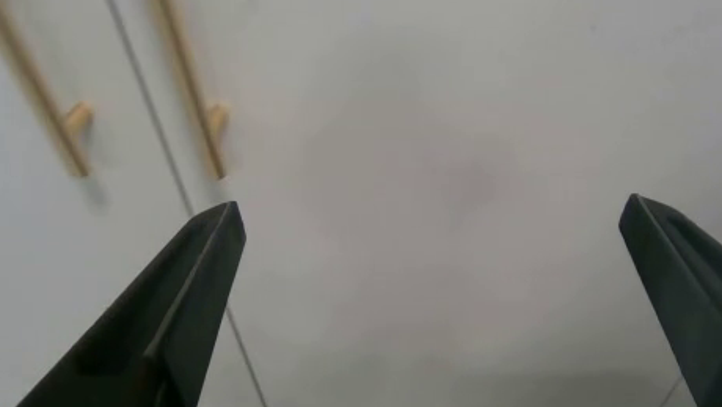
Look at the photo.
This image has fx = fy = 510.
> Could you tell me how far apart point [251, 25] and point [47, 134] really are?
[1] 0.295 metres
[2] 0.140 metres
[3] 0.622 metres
[2] 0.140 metres
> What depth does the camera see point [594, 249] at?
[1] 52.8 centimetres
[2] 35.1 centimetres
[2] 35.1 centimetres
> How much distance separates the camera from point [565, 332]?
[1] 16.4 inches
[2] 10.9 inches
[1] 16.4 inches
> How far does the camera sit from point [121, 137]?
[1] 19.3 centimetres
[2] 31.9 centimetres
[2] 31.9 centimetres
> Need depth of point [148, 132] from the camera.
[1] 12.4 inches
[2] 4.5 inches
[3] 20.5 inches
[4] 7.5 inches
[1] 12.4 inches
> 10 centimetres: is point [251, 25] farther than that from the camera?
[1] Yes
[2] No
[1] Yes
